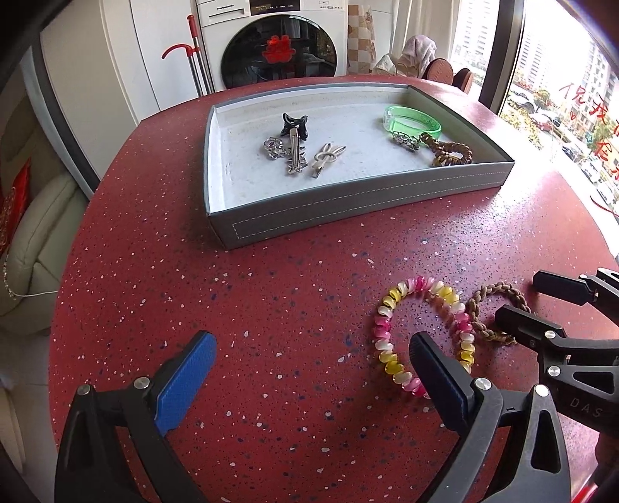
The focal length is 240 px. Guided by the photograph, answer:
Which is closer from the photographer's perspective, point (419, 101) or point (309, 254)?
point (309, 254)

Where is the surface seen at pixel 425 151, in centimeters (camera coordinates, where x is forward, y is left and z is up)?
(21.1, -12.0, 12.0)

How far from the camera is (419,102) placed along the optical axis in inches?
10.41

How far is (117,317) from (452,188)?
28.9cm

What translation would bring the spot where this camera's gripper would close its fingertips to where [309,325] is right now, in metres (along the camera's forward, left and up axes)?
(-0.001, 0.001, 0.001)

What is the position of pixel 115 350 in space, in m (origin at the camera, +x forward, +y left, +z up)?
(0.119, 0.141, -0.062)

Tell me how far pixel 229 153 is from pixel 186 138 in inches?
4.26

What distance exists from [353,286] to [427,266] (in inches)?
2.12

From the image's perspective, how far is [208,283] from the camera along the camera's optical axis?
14.5cm

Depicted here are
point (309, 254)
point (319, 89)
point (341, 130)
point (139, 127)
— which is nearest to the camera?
point (309, 254)

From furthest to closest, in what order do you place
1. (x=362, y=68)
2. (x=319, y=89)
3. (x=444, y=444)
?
(x=362, y=68) → (x=319, y=89) → (x=444, y=444)

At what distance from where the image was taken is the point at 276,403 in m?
0.107

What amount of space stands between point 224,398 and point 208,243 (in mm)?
106

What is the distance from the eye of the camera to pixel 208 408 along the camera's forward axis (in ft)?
0.344

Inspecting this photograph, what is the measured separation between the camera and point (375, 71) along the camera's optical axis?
0.674 metres

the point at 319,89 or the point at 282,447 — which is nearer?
the point at 282,447

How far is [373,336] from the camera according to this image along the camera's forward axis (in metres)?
0.125

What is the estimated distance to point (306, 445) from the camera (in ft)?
0.313

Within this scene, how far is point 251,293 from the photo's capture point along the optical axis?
14.0cm

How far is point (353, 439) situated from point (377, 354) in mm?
49

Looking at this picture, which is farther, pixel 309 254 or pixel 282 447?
pixel 309 254

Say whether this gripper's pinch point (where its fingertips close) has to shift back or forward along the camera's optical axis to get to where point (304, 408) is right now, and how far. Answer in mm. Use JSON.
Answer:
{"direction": "back", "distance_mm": 24}

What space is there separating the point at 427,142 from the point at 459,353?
0.193m

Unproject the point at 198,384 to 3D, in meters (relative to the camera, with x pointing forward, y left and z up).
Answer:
(0.087, 0.050, -0.053)

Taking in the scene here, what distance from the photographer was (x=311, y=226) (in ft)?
0.533

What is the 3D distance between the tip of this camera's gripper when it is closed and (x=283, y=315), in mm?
17

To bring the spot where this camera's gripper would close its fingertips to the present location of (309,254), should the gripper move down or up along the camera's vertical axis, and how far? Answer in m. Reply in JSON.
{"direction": "up", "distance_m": 0.041}
